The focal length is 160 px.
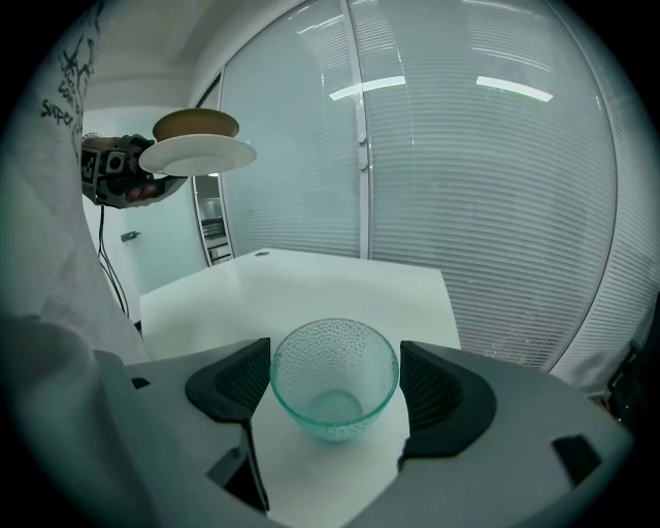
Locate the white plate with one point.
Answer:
[197, 157]

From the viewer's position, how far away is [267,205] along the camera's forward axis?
0.81m

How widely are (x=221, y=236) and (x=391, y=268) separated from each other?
100.55 inches

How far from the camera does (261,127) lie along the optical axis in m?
0.65

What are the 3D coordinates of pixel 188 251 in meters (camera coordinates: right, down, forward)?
(-1.613, -0.139, 1.399)

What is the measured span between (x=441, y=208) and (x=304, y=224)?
0.57 meters

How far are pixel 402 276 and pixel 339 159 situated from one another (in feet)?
1.63

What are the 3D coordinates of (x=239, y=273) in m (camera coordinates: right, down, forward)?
(-0.304, 0.035, 0.478)

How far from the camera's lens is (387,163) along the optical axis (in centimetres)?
46.8

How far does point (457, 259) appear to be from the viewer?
1.464 ft

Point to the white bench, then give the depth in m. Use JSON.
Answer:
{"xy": [310, 295], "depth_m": 0.342}

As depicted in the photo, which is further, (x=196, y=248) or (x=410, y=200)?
(x=196, y=248)

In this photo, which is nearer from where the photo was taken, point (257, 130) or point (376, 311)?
point (376, 311)

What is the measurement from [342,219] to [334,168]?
210 millimetres

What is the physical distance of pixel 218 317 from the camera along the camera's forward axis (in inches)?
10.66

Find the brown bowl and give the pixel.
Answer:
(195, 124)

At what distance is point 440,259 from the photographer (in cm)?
47.7

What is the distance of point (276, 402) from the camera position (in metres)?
0.13

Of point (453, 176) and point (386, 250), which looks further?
point (386, 250)

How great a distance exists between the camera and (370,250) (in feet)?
1.94
